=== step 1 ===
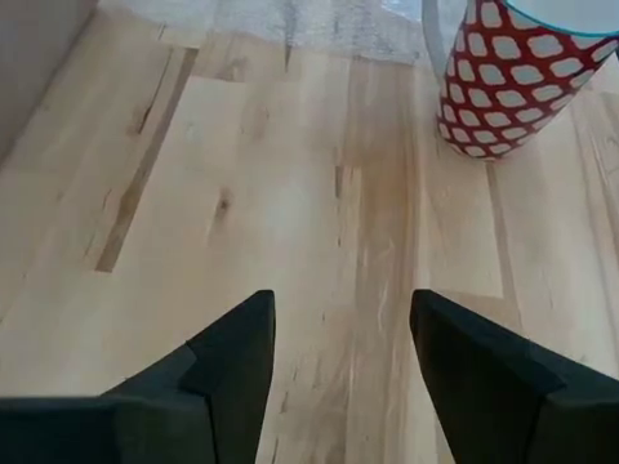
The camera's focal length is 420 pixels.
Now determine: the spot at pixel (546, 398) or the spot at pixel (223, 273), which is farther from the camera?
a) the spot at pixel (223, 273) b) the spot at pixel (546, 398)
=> a
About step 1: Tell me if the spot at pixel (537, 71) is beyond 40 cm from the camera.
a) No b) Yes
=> a
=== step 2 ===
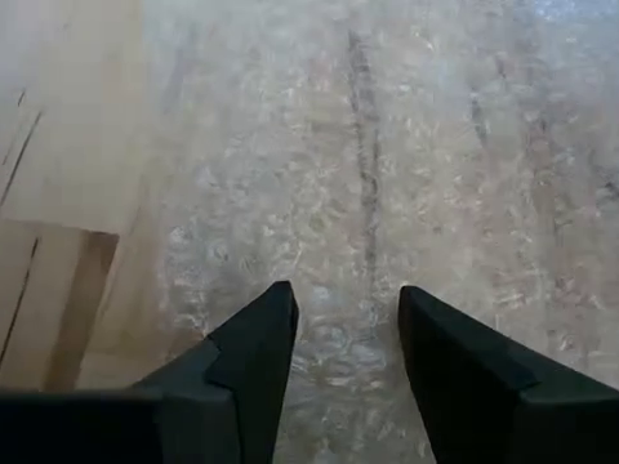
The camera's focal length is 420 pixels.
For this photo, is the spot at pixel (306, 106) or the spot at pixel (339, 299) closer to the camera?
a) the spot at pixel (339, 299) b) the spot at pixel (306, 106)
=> a
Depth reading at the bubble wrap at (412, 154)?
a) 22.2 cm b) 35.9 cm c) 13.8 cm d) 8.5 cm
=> c
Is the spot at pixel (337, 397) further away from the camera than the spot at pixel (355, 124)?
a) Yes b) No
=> b
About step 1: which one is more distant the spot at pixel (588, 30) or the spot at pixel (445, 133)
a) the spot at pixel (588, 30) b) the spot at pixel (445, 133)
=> b
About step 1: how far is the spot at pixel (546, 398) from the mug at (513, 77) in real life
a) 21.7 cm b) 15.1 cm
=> a
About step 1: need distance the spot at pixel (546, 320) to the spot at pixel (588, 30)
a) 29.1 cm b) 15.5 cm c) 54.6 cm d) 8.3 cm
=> b
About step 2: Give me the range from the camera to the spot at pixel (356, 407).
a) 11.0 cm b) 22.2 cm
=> a
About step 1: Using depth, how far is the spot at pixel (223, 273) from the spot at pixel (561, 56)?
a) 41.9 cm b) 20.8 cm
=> b
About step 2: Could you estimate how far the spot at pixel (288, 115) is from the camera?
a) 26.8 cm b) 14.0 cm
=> b
